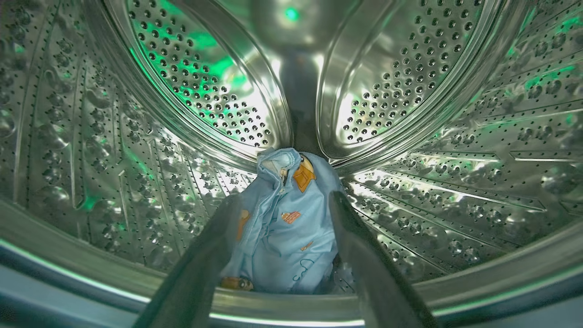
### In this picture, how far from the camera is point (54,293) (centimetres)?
approximately 12.4 cm

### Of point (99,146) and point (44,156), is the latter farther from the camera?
no

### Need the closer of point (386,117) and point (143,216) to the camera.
point (143,216)

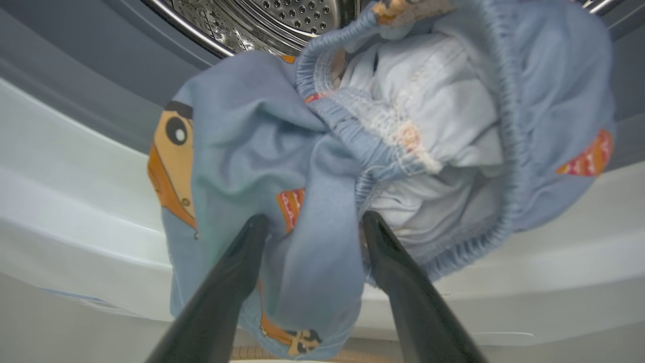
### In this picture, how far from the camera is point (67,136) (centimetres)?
approximately 9.9 cm

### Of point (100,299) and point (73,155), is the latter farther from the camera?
no

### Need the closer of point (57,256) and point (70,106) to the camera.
point (70,106)

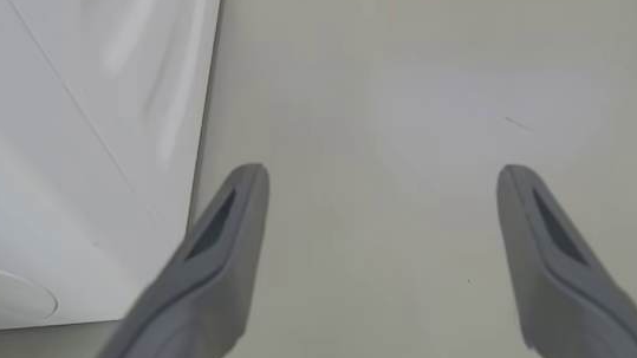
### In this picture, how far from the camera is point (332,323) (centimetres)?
approximately 39.6 cm

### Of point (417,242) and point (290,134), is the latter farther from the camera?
yes

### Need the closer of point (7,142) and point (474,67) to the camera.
point (7,142)

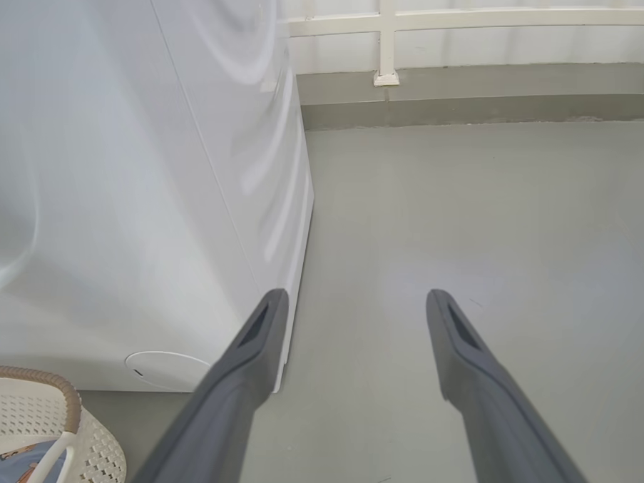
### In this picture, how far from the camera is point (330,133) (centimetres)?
approximately 94.3 cm

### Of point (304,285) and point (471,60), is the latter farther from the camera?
yes

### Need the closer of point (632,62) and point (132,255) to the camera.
point (132,255)

